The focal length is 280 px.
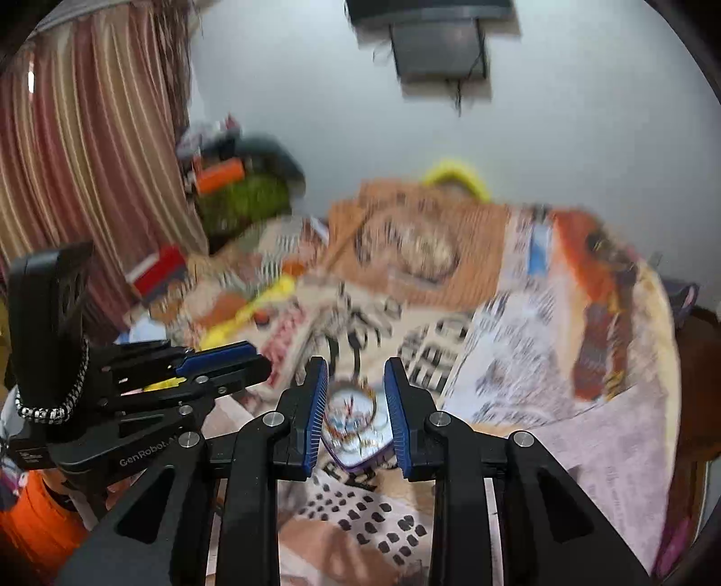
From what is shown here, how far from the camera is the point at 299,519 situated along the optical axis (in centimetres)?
18.1

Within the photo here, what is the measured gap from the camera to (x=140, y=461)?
0.073 m

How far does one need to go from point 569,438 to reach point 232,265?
107.1 centimetres

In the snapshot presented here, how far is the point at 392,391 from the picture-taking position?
0.097 meters

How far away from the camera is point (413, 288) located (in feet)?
1.657

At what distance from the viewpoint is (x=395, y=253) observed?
536 millimetres

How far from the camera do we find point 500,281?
0.489m

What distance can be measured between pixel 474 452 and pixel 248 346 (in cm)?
15.1

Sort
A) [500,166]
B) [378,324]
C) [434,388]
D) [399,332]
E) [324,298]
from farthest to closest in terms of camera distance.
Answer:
[500,166] → [324,298] → [378,324] → [399,332] → [434,388]

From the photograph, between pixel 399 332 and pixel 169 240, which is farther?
pixel 169 240

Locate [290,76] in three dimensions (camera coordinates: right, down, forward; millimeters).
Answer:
(-339, -1240, 1168)

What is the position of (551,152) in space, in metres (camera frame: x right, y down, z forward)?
(0.888, -0.645, 0.866)

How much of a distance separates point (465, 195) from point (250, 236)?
3.323 ft

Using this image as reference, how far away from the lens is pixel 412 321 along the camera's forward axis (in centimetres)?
40.5

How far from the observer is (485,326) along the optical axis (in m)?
0.332

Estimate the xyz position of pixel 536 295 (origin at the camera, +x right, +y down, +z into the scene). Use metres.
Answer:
(0.277, -0.003, 0.350)

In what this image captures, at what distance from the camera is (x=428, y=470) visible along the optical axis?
65 millimetres

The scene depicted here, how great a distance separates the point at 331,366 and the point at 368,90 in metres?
1.332

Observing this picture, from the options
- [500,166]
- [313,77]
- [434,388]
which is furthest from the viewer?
[313,77]

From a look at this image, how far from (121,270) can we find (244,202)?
2.885ft

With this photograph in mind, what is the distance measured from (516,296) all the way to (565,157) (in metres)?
1.057

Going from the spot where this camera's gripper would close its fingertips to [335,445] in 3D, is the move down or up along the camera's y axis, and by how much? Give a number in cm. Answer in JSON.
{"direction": "down", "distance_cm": 10.2}

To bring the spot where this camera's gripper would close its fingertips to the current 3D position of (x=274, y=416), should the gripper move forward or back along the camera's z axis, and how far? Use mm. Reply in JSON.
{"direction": "back", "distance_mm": 51}

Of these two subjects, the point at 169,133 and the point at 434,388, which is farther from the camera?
the point at 169,133

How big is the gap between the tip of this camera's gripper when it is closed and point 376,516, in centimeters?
14.0

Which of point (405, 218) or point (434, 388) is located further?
point (405, 218)

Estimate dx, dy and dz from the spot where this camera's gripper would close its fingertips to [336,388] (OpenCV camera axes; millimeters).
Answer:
(-16, 57, 148)
